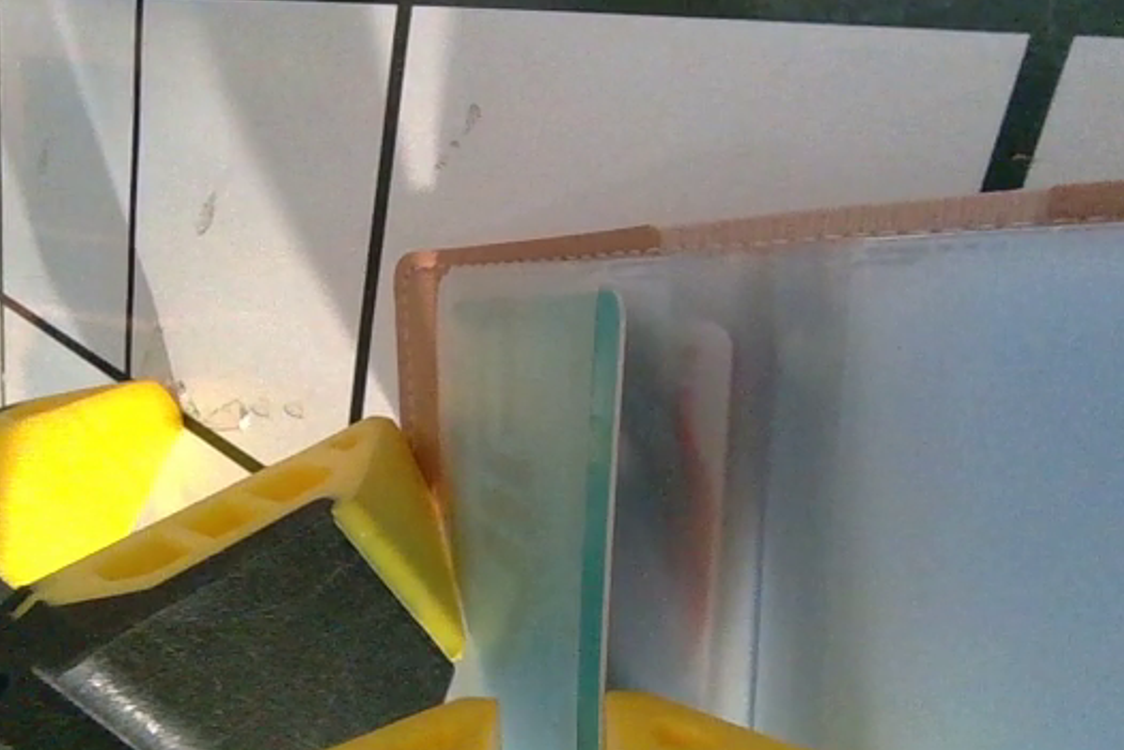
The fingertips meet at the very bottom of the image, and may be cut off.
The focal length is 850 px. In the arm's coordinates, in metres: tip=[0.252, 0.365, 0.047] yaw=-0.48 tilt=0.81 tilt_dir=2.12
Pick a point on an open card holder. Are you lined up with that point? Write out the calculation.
Open card holder: at (913, 441)
Going straight down, the gripper lands at: (680, 671)
Gap right in the image ≈ 0.030 m
Gap up in the image ≈ 0.033 m
Image right, in the arm's axes = (cos(yaw), sin(yaw)) = (cos(-0.48), sin(-0.48)) = (0.887, -0.462)
Image up, in the arm's axes = (-sin(yaw), cos(yaw)) = (0.462, 0.887)
Move = gap right × image right + gap up × image up = 0.030 × (0.887, -0.462) + 0.033 × (0.462, 0.887) = (0.042, 0.015) m
Target = tip + move = (0.252, 0.365) + (0.042, 0.015) = (0.294, 0.380) m
Distance to move = √(0.042² + 0.015²) = 0.045 m
Lined up (within 0.02 m)? 0.045 ≥ 0.02, so no
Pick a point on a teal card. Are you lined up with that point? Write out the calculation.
Teal card: at (599, 548)
Going straight down, the gripper lands at: (680, 671)
Gap right in the image ≈ -0.002 m
Gap up in the image ≈ 0.019 m
Image right, in the arm's axes = (cos(yaw), sin(yaw)) = (cos(-0.48), sin(-0.48)) = (0.887, -0.462)
Image up, in the arm's axes = (-sin(yaw), cos(yaw)) = (0.462, 0.887)
Move = gap right × image right + gap up × image up = -0.002 × (0.887, -0.462) + 0.019 × (0.462, 0.887) = (0.007, 0.018) m
Target = tip + move = (0.252, 0.365) + (0.007, 0.018) = (0.259, 0.383) m
Distance to move = √(0.007² + 0.018²) = 0.019 m
Lined up (within 0.02 m)? 0.019 < 0.02, so yes
